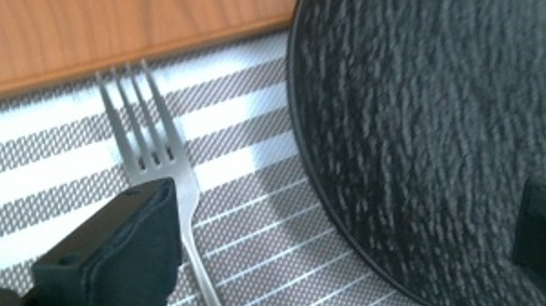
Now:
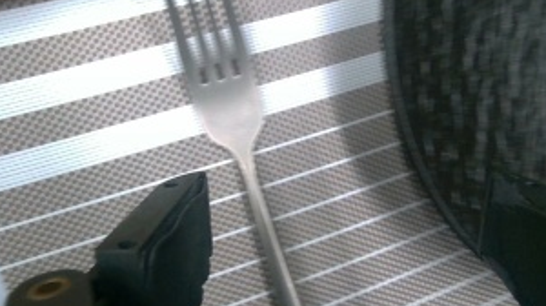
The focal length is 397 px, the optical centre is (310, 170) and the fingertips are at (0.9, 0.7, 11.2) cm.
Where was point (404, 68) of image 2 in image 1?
[312, 139]
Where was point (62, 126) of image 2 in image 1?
[8, 222]
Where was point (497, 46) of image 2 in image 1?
[388, 115]
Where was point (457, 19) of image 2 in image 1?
[351, 97]
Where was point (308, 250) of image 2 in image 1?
out of view
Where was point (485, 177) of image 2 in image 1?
[396, 222]
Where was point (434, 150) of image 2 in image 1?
[345, 203]
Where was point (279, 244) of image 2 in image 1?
out of view
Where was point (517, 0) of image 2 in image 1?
[398, 79]
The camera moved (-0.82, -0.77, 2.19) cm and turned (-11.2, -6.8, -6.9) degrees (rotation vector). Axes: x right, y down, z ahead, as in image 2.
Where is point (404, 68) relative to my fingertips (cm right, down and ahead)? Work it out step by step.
Match in image 1: (312, 139)
Lens distortion: small
Without the rotation = (312, 139) rotated by (11.2, 6.8, 6.9) degrees = (369, 62)
Shift in x = 369 - 404 = -35 px
Pixels from centre = 369 - 310 = 59 px
Depth = (focal length * move right - pixels from centre * move ahead) / shift = (397 * (-0.82) - 59 * 2.19) / (-35) = (-325.54 - 129.21) / (-35) = -454.75 / (-35) = 13.0 cm
Right of the camera = (x - centre x) * depth / focal length = (404 - 310) * 13.0 / 397 = 3.1 cm
Down from the camera = (y - centre y) * depth / focal length = (68 - 170) * 13.0 / 397 = -3.3 cm
Offset = (right, down, depth) - fingertips = (3.1, -3.3, 13.0) - (0.9, 0.7, 11.2) = (2.2, -4.0, 1.8) cm
Would the fingertips close on that exact spot? no
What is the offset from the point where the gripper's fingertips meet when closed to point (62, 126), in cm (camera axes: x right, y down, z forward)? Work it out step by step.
Match in image 1: (8, 222)
Lens distortion: small, but the shift is too small to rely on once the turn is undone
Depth by eye ~ 13.4 cm
Right of the camera = (x - centre x) * depth / focal length = (62 - 310) * 13.4 / 397 = -8.4 cm
Down from the camera = (y - centre y) * depth / focal length = (126 - 170) * 13.4 / 397 = -1.5 cm
Offset = (right, down, depth) - fingertips = (-8.4, -1.5, 13.4) - (0.9, 0.7, 11.2) = (-9.3, -2.2, 2.2) cm
Would the fingertips close on that exact spot? no
